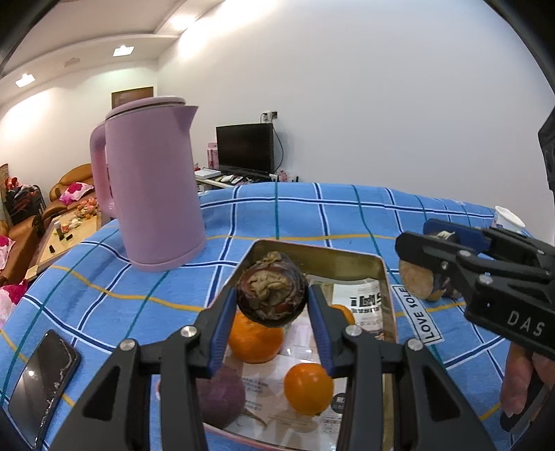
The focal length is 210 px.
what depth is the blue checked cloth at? From the lens, the blue checked cloth is about 352mm away.
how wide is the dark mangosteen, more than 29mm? Yes
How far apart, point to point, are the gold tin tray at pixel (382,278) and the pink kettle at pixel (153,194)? The actual distance between the gold tin tray and the pink kettle is close to 279mm.
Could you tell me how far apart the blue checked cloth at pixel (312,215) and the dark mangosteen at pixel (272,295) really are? As the crow flies, the blue checked cloth to the dark mangosteen is 259mm.
